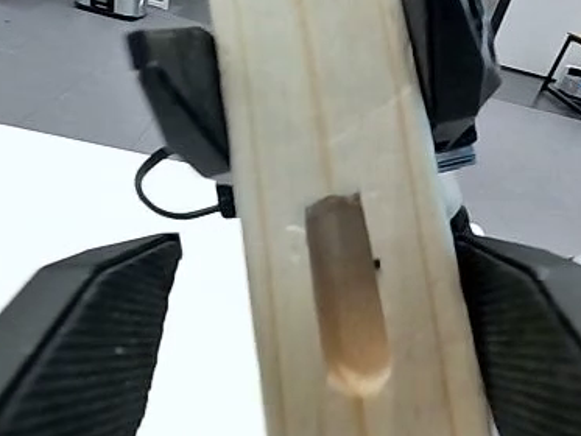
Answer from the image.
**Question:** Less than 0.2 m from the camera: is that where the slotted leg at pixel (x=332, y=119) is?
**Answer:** Yes

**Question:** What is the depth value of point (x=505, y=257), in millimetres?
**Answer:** 73 mm

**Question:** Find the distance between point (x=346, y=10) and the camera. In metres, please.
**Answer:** 0.091 m

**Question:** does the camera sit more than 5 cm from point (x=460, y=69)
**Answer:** Yes

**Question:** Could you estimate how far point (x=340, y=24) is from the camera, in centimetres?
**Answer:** 9.0 cm

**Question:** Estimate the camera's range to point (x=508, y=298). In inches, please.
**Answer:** 2.8 in

